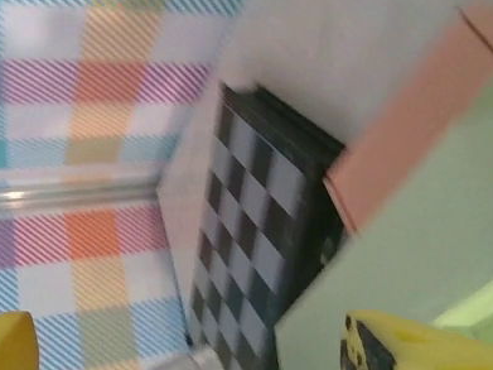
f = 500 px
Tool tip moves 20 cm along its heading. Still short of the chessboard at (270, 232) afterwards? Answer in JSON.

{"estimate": true}

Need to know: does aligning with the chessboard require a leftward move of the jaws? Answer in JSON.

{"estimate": false}

